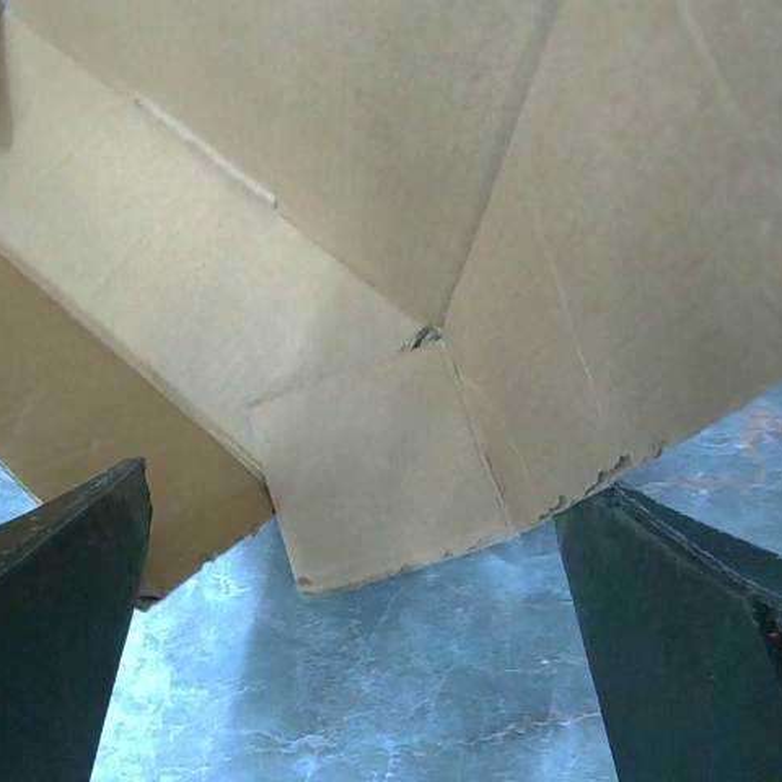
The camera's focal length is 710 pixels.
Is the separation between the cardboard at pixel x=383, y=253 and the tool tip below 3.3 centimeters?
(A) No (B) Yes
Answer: (A)
